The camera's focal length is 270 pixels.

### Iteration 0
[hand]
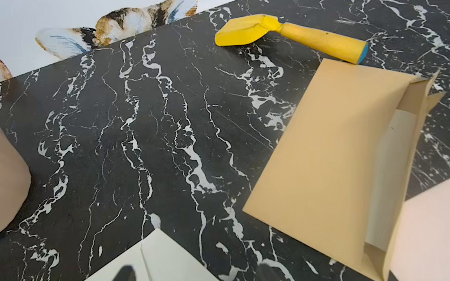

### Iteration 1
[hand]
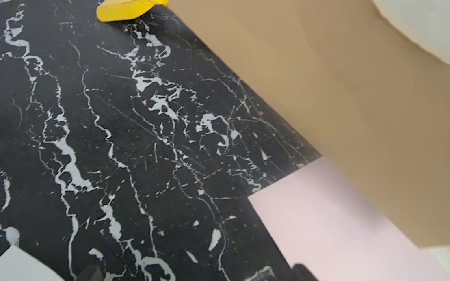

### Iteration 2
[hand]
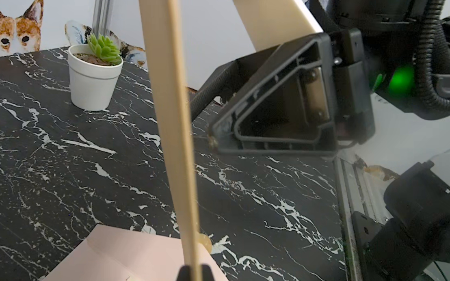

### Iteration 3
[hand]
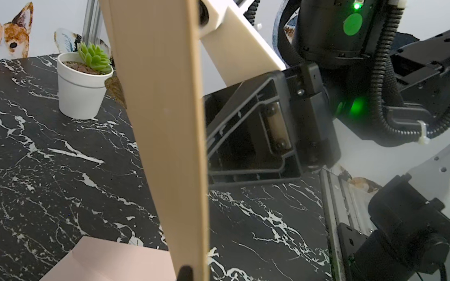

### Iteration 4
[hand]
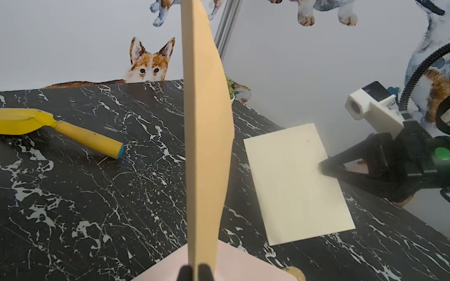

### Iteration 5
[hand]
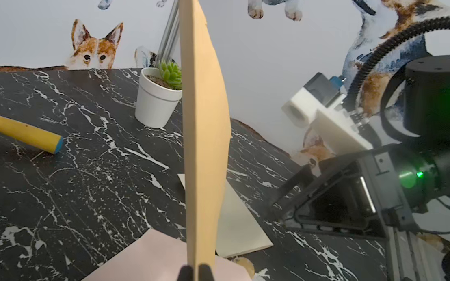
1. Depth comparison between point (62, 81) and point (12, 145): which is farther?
Point (62, 81)
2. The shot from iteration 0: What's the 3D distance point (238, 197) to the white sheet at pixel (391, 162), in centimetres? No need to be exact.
Roughly 14 centimetres
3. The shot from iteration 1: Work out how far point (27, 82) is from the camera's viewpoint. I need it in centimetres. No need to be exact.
Roughly 27 centimetres
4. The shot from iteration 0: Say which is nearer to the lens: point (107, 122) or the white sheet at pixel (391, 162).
The white sheet at pixel (391, 162)
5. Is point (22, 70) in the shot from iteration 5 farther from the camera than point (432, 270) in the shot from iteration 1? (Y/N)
Y
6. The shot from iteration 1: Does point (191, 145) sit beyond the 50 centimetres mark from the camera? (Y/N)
N
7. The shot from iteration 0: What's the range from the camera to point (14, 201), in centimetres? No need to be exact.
Roughly 26 centimetres
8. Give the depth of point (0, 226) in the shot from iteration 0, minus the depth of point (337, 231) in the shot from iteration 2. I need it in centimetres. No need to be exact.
-22 centimetres
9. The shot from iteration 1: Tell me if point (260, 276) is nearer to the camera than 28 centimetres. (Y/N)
Y
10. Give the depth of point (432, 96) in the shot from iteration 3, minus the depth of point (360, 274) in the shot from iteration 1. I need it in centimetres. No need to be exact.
4 centimetres
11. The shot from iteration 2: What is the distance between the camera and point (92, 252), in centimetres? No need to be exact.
Roughly 27 centimetres
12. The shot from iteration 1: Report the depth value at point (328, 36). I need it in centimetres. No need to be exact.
Roughly 12 centimetres
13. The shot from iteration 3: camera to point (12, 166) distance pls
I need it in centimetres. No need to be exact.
Roughly 32 centimetres
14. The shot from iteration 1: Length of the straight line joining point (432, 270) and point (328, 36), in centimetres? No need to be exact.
Roughly 18 centimetres
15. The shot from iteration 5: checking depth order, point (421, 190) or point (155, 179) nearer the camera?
Point (421, 190)
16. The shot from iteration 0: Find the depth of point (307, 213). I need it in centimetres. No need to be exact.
Roughly 24 centimetres
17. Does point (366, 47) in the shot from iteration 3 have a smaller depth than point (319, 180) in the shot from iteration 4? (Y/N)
Y
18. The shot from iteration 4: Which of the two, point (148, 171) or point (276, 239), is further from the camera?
Point (148, 171)
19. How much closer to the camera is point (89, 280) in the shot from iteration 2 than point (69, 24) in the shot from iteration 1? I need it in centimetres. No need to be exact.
8 centimetres
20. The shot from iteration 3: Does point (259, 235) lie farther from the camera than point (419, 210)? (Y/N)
Y
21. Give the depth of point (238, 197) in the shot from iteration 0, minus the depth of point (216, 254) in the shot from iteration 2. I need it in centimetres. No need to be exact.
-8 centimetres
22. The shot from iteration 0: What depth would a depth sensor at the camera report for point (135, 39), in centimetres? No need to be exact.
Roughly 45 centimetres
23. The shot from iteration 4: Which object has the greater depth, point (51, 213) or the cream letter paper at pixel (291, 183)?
The cream letter paper at pixel (291, 183)
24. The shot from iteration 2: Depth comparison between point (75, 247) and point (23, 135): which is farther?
Point (23, 135)
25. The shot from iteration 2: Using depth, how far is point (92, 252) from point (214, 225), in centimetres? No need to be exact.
Roughly 16 centimetres
